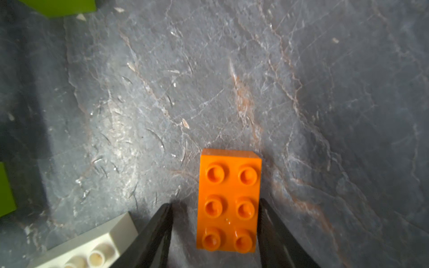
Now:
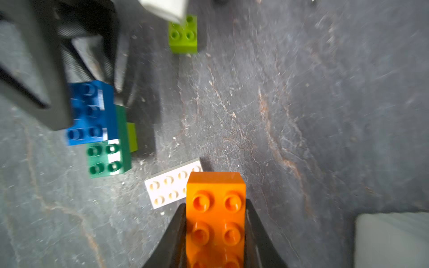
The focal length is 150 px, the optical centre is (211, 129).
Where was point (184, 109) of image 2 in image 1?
[88, 124]
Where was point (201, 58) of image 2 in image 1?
[106, 20]
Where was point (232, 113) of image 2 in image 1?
[181, 121]
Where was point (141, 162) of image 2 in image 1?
[27, 229]
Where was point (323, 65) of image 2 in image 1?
out of view
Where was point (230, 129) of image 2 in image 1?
[180, 153]
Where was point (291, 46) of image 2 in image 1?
out of view
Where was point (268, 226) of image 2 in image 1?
out of view
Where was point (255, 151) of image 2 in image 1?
hidden
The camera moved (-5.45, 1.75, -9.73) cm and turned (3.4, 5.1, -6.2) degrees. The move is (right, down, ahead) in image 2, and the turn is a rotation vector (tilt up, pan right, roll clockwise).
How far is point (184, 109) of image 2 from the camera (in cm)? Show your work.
In image 1: (88, 124)
Lens distortion: small
With the camera's turn undone = (88, 124) rotated by (-3.4, -5.1, 6.2) degrees = (65, 118)
Parallax in x = 65 - 184 = -119 px
Pixels from centre = 65 - 211 = -146 px
Depth = (focal length * move right - pixels from centre * move ahead) / parallax = (150 * (-5.45) - (-146) * (-9.73)) / (-119) = (-817.5 - 1420.58) / (-119) = -2238.08 / (-119) = 18.8 cm
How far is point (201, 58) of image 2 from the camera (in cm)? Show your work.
In image 1: (106, 20)
Lens distortion: small, but non-square pixels can throw off triangulation
Depth by eye ≈ 18.9 cm
